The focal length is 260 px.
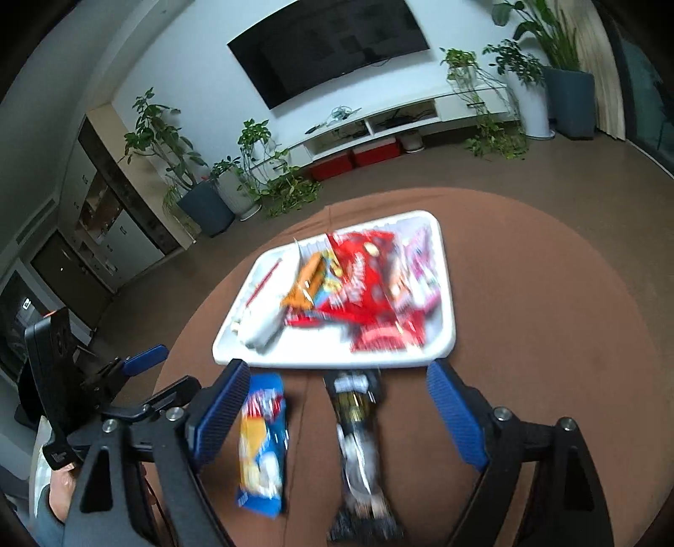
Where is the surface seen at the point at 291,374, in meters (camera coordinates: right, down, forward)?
(-0.051, 0.089, 0.267)

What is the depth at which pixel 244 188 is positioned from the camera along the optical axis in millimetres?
2055

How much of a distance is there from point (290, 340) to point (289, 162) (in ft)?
6.271

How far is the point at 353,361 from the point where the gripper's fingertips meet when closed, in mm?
86

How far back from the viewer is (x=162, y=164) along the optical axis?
2.087 meters

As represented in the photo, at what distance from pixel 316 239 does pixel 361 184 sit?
1.479 metres

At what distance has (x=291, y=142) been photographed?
177.5 cm

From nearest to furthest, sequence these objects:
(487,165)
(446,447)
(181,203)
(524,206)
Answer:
(446,447)
(524,206)
(487,165)
(181,203)

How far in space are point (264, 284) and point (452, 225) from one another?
0.849ft

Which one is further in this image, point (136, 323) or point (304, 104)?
point (136, 323)

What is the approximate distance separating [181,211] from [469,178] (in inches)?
109.71

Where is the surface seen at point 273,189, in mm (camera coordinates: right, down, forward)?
(-550, -863, 2013)

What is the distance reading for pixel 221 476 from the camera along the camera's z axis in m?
0.203

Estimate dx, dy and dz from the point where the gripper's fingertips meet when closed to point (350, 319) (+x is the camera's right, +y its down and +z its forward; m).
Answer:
(0.010, -0.011, 0.104)

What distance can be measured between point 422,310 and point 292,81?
2.133 meters

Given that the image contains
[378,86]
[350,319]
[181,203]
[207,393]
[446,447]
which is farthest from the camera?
[181,203]

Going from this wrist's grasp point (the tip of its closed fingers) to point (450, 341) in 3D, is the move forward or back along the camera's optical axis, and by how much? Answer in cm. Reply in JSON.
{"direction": "forward", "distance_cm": 5.7}

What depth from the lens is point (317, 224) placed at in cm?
46.2

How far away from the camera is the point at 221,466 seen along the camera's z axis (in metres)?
0.212

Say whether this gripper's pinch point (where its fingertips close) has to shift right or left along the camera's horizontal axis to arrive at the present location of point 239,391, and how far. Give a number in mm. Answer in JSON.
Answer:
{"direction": "left", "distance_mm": 42}

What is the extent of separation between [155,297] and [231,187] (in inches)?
56.36

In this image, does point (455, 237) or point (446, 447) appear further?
point (455, 237)

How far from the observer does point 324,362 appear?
224mm

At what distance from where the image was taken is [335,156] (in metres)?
1.845

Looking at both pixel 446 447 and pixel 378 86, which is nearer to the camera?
pixel 446 447

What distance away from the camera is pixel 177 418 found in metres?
0.067

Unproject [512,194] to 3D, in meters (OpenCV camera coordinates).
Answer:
(0.845, -0.470, 0.982)
